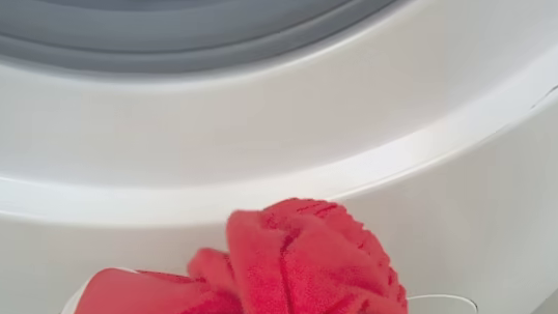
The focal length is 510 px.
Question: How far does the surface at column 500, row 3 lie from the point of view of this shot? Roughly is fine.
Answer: About 20 centimetres.

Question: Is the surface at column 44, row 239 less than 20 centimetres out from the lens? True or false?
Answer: false

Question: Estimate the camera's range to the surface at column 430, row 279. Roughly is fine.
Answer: Estimated at 33 centimetres.

